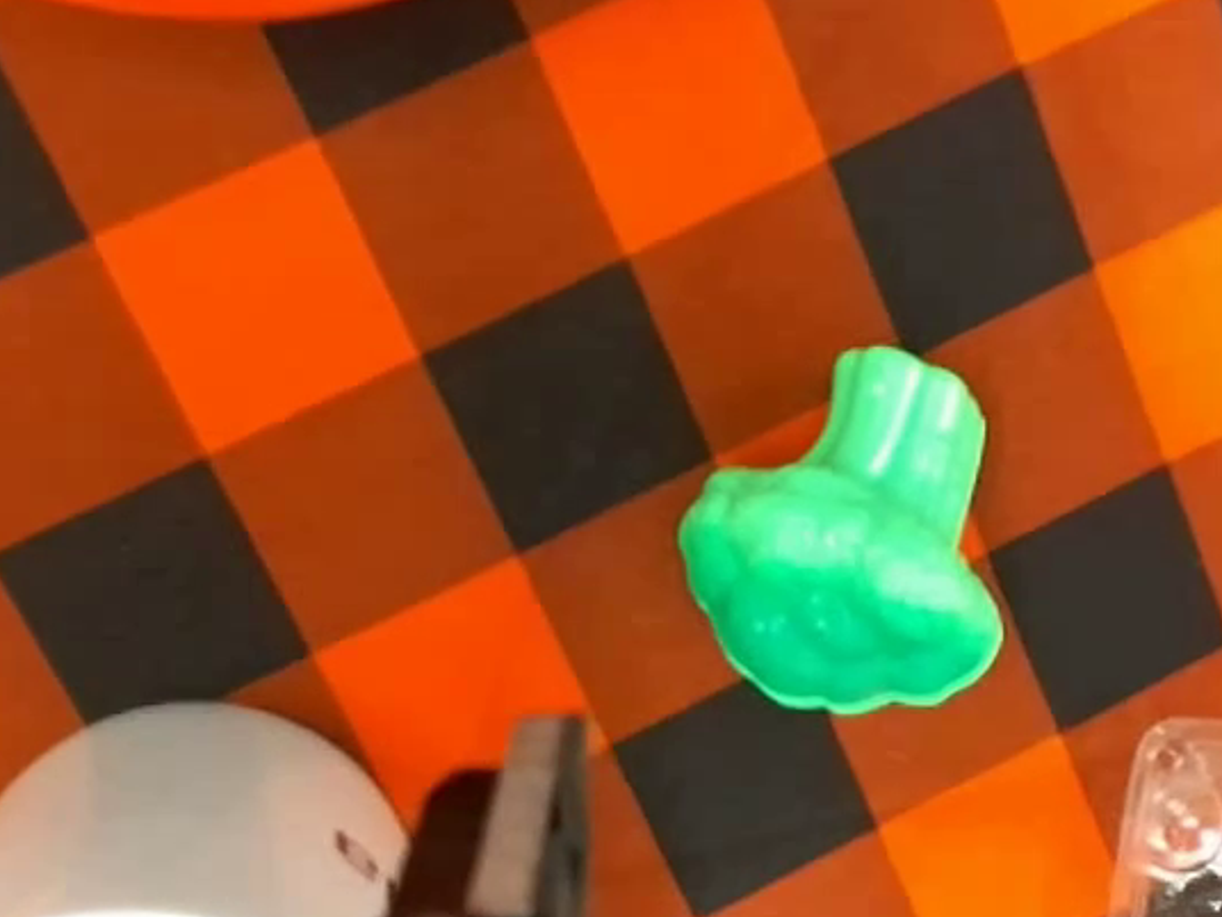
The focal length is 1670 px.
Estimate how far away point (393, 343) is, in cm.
29.5
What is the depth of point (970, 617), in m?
0.267
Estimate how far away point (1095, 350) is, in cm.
31.8
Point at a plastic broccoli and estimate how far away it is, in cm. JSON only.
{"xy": [849, 605], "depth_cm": 26.5}
